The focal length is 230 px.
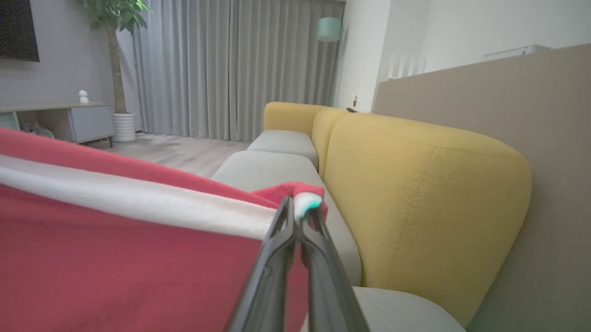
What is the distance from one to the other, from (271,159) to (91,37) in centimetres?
289.0

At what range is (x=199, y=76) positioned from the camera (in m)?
3.281

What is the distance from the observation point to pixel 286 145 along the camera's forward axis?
1.840 m

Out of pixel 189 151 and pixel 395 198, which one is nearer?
pixel 395 198

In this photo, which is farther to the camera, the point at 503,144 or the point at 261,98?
the point at 261,98

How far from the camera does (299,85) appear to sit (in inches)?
131.78

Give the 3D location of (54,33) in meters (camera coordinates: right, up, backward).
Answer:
(-2.337, 1.468, -2.040)

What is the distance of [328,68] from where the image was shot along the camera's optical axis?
10.747ft

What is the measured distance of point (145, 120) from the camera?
3454 millimetres

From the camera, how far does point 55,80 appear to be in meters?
2.126

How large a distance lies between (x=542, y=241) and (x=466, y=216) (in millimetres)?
185

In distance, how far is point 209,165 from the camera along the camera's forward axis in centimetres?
228.7

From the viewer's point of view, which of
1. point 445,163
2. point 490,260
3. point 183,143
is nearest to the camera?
point 445,163

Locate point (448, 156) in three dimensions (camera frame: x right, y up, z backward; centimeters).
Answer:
(31.9, 5.9, -47.2)

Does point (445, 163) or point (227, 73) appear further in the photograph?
point (227, 73)

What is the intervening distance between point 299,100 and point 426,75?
2581 millimetres

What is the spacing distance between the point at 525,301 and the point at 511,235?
0.155 metres

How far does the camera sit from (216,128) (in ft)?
11.567

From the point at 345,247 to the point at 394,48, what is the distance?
149.8cm

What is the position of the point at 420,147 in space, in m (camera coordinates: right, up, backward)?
(0.283, 0.083, -0.513)

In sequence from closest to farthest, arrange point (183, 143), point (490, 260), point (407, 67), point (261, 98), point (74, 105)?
1. point (490, 260)
2. point (407, 67)
3. point (74, 105)
4. point (183, 143)
5. point (261, 98)

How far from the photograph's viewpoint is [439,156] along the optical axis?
0.477 m

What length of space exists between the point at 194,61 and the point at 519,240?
3846 millimetres
